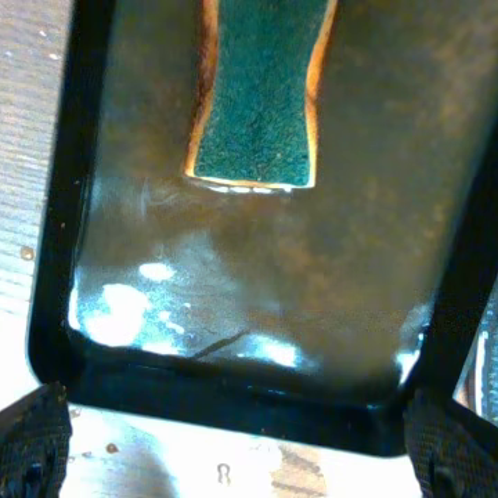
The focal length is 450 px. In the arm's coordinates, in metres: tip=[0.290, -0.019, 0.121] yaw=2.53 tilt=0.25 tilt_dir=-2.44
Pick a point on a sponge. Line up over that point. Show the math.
Sponge: pixel (264, 40)
Going straight down, the gripper lands at: (220, 265)
Error right in the picture ≈ 0.015 m
Error up in the picture ≈ 0.094 m
Picture right, in the arm's axes = (cos(yaw), sin(yaw)) = (cos(2.53), sin(2.53)) = (-0.819, 0.574)
Picture up, in the arm's axes = (-sin(yaw), cos(yaw)) = (-0.574, -0.819)
Move = error right * picture right + error up * picture up = 0.015 * (-0.819, 0.574) + 0.094 * (-0.574, -0.819) = (-0.066, -0.068) m
Goal = tip + move = (0.290, -0.019) + (-0.066, -0.068) = (0.224, -0.087) m
Distance to move = sqrt((-0.066)^2 + (-0.068)^2) = 0.095 m
Lined up already (within 0.02 m)? 0.095 >= 0.02, so no
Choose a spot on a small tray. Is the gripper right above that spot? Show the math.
Small tray: pixel (257, 313)
Going straight down, the gripper lands at: (220, 265)
Error right in the picture ≈ 0.019 m
Error up in the picture ≈ -0.025 m
Picture right, in the arm's axes = (cos(yaw), sin(yaw)) = (cos(2.53), sin(2.53)) = (-0.819, 0.574)
Picture up, in the arm's axes = (-sin(yaw), cos(yaw)) = (-0.574, -0.819)
Move = error right * picture right + error up * picture up = 0.019 * (-0.819, 0.574) + (-0.025) * (-0.574, -0.819) = (-0.001, 0.031) m
Goal = tip + move = (0.290, -0.019) + (-0.001, 0.031) = (0.289, 0.012) m
Distance to move = sqrt((-0.001)^2 + 0.031^2) = 0.031 m
Lined up (within 0.02 m)? 0.031 >= 0.02, so no
